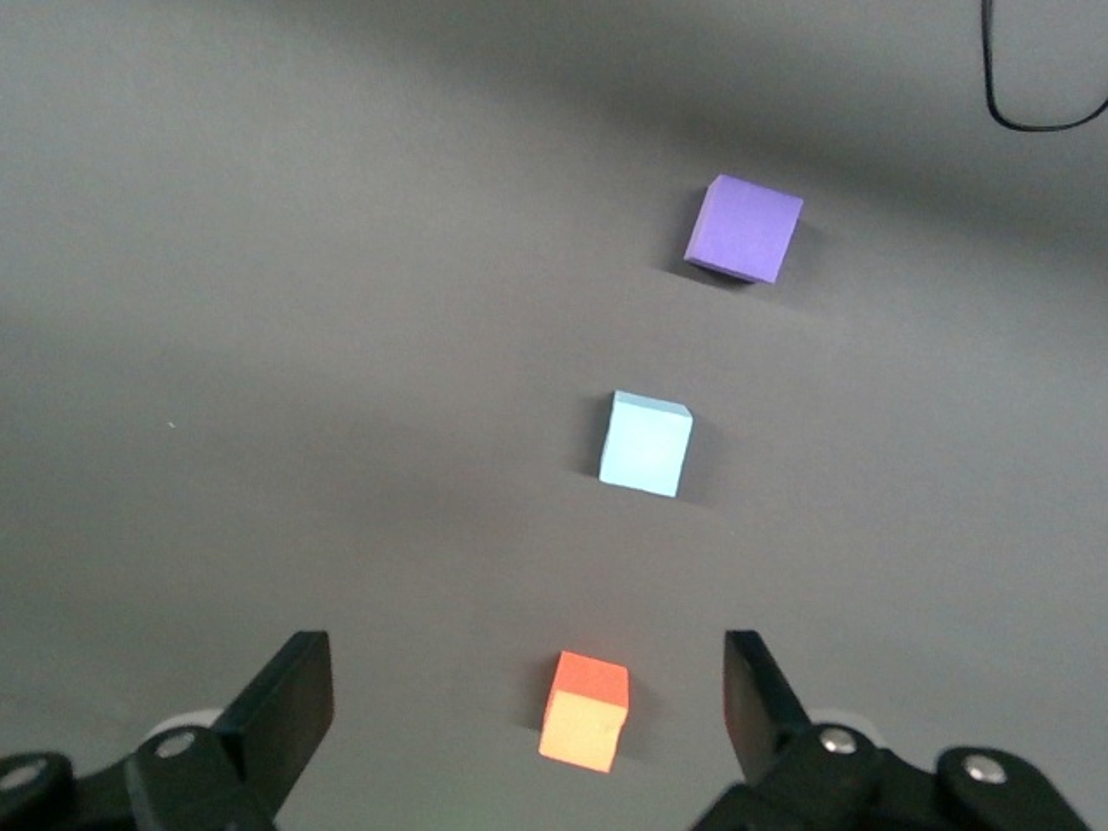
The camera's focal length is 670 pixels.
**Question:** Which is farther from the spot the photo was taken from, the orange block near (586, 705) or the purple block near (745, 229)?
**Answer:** orange block

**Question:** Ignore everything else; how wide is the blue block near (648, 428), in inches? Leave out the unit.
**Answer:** 2

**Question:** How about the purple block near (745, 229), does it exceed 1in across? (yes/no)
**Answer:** Yes

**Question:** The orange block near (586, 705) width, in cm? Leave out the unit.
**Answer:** 6

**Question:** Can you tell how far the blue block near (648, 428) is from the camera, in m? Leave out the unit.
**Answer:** 0.50

